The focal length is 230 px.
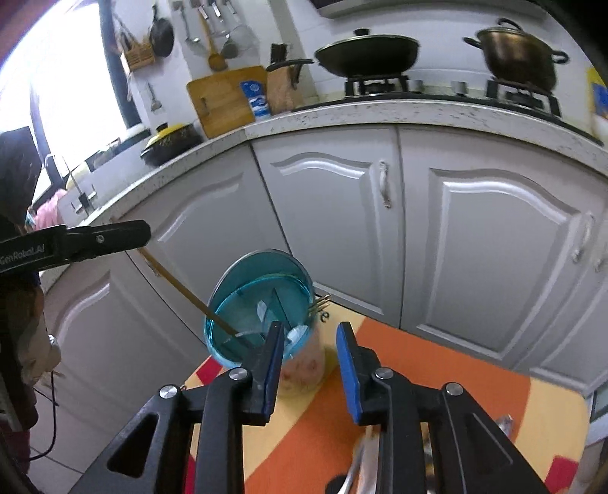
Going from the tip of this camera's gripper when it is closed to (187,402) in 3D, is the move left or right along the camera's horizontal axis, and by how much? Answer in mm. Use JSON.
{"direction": "left", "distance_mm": 44}

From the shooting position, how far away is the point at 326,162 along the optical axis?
51.8 centimetres

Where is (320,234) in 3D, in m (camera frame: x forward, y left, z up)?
(0.717, -0.045, 0.109)

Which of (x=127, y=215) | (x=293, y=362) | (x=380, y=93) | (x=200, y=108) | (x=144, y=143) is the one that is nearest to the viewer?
(x=293, y=362)

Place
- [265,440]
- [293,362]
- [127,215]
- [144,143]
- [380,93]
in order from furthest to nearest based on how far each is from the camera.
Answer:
[144,143], [380,93], [127,215], [265,440], [293,362]

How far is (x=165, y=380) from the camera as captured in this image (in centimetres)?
61.6

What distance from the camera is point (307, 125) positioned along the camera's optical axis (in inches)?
17.52

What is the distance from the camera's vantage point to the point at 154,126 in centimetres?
77.3

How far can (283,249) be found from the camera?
2.888ft

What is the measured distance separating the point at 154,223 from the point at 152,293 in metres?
0.190

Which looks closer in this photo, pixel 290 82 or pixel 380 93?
pixel 380 93

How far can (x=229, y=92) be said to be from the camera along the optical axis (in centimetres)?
72.6

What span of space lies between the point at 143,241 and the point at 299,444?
25.5cm

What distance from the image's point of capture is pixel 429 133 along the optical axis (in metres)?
0.318

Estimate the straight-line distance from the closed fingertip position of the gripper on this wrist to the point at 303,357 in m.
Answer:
0.082

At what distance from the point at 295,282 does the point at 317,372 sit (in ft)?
0.344

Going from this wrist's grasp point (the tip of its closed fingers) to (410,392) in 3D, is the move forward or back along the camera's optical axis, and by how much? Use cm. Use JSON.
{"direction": "back", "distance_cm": 6.3}

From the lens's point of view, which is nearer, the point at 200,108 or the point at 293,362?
the point at 293,362

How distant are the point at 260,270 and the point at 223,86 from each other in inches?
36.04

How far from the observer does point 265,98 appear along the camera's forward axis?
798mm

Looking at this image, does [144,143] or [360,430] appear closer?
[360,430]

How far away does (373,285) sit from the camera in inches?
28.04

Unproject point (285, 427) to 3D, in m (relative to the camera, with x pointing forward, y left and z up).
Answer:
(0.233, 0.025, -0.188)

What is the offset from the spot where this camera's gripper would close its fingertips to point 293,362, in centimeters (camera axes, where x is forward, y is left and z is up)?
(6.3, 1.2, -4.4)

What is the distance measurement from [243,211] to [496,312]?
2.541 ft

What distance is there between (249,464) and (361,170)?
1.830 ft

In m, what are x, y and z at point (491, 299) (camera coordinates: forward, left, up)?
(0.432, -0.446, -0.072)
